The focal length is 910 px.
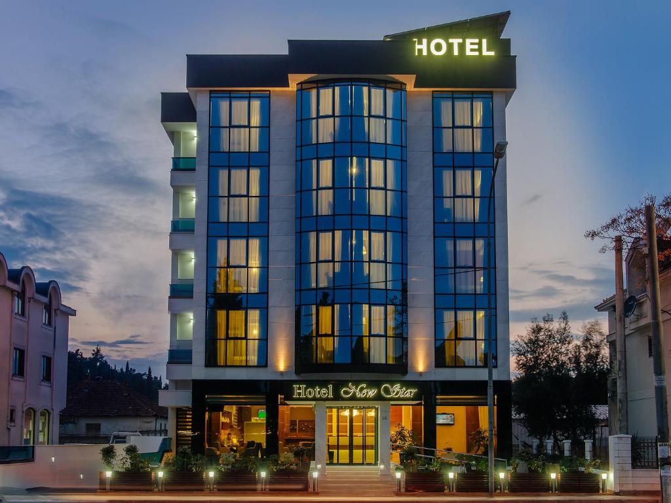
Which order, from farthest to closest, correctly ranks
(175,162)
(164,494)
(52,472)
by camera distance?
(175,162) > (52,472) > (164,494)

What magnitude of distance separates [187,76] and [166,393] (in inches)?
677

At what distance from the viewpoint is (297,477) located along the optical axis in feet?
119

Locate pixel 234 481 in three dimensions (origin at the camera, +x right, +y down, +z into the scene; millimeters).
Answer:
(-4007, 9091, 36031)

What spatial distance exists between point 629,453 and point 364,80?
75.9 feet

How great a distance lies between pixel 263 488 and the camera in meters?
36.1

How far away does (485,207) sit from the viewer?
48.0 m

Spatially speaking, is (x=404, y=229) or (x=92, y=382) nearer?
(x=404, y=229)

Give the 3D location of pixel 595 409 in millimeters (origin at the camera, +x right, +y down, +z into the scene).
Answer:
(17999, 10963, 63062)

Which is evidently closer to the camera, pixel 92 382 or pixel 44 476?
pixel 44 476

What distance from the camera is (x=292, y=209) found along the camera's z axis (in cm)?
4819

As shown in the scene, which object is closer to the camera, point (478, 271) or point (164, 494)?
point (164, 494)

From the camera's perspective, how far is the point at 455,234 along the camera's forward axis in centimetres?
4788

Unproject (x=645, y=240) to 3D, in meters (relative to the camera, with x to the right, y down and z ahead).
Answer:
(15.07, -0.53, 44.31)

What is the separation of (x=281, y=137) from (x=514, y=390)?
2367 centimetres

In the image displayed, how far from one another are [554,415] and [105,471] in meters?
32.1

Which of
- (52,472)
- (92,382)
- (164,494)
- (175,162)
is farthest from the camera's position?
(92,382)

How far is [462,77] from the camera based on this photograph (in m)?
48.9

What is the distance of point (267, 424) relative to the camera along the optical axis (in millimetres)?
46406

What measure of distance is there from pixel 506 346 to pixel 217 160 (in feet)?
59.5

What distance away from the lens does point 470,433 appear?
46469mm

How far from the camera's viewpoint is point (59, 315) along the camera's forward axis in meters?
60.8

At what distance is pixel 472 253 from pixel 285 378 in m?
11.7
